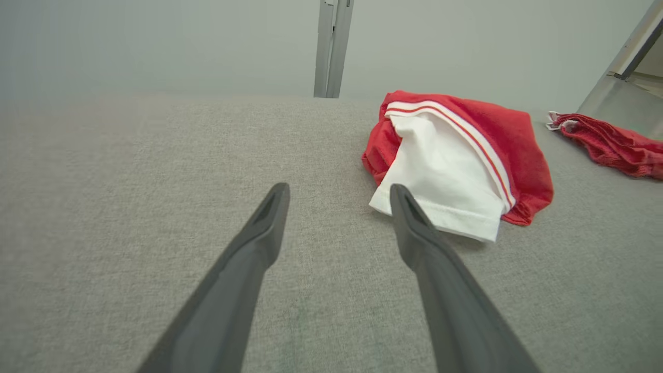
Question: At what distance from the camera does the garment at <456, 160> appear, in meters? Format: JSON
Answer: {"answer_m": 0.212}

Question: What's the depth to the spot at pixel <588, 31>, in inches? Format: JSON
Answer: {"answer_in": 29.0}

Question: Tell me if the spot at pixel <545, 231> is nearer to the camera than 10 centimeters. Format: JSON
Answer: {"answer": false}

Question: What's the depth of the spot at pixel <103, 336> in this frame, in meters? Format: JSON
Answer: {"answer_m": 0.133}

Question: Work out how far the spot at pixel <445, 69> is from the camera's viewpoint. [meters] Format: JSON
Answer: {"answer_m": 0.743}

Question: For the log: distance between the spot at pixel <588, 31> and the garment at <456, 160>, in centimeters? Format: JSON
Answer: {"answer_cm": 98.3}

